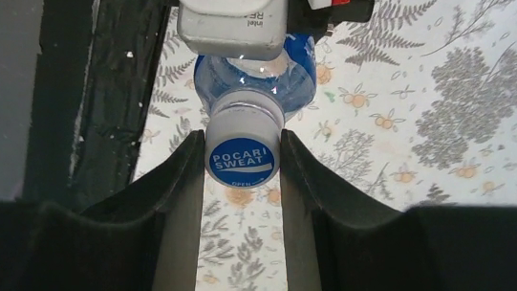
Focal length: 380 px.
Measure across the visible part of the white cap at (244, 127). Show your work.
True size ≈ 3.9 cm
Endpoints: (238, 186), (249, 90)
Size in pixels = √((249 - 238)² + (186 - 90)²) = 97 px
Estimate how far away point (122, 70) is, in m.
0.382
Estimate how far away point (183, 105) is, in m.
0.381
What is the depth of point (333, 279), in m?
0.054
